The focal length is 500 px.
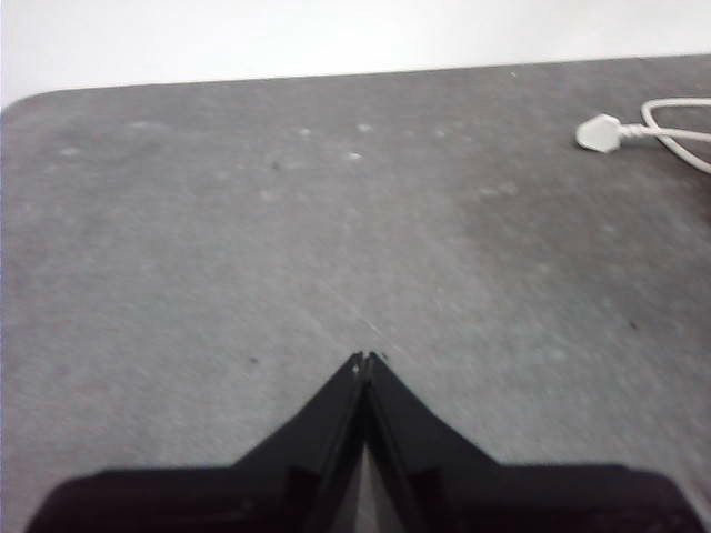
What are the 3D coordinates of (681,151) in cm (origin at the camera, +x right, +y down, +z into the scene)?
(28.9, -10.5, 46.2)

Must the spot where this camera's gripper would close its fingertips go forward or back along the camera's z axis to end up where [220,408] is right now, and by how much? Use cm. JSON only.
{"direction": "forward", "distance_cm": 12.6}

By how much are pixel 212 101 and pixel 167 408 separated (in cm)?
45.9

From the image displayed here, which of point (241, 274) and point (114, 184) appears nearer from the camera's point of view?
point (241, 274)

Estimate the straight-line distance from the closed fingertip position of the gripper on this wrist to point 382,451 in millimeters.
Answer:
29

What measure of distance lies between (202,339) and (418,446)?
22.8 centimetres

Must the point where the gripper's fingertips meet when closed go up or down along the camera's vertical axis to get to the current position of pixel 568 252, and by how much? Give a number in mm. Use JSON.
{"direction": "up", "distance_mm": 40}

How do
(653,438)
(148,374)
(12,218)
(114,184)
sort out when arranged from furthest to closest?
1. (114,184)
2. (12,218)
3. (148,374)
4. (653,438)

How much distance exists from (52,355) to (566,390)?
275 millimetres

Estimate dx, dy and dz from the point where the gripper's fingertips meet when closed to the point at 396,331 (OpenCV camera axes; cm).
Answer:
(1.8, 0.7, 16.6)

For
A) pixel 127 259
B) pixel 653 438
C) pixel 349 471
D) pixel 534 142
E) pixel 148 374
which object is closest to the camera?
pixel 349 471

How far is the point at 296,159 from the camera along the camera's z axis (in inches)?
18.82

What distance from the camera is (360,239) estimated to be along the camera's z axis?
36.6 centimetres

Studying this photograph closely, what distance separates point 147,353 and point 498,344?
0.637ft

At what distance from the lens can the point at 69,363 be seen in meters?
0.28

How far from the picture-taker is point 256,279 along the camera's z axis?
331 mm

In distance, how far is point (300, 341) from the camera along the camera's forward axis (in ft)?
0.93

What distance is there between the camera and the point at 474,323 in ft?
0.96

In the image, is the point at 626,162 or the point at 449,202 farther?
the point at 626,162

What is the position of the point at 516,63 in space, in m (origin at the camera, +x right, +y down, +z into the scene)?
(0.212, -0.284, 0.707)

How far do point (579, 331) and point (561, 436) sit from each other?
0.247 feet

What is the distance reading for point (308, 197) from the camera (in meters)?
0.42

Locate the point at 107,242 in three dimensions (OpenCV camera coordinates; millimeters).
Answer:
(-187, -18, 369)

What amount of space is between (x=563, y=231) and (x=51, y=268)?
1.182 feet

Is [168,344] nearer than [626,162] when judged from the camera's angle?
Yes

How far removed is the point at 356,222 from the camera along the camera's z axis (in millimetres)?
384

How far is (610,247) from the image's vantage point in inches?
13.89
